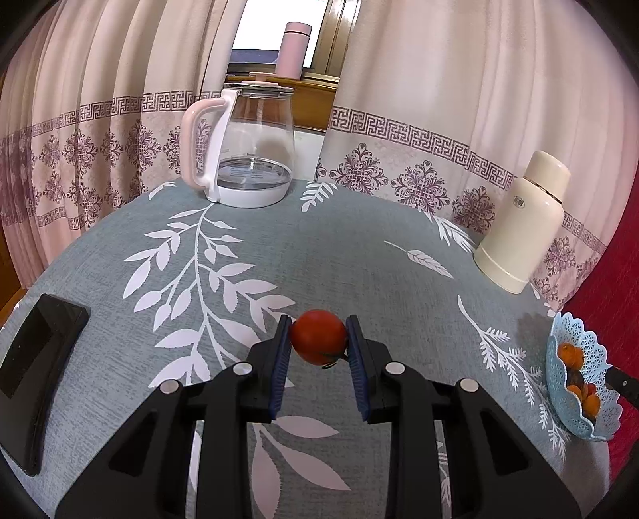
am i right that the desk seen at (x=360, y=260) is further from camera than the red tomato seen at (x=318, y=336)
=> Yep
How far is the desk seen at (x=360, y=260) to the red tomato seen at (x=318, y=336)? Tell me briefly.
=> Roughly 20.2 cm in a straight line.
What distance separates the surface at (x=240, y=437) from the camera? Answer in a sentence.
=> Its depth is about 5.1 cm.
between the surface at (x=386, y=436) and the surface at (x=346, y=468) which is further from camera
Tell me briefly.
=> The surface at (x=386, y=436).
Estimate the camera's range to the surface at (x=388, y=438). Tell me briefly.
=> Somewhere near 13.3 cm.
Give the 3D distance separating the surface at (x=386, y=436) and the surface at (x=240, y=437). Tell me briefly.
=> About 13.2 cm.
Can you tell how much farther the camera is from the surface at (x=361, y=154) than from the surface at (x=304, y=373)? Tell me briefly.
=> Looks like 33.2 cm.
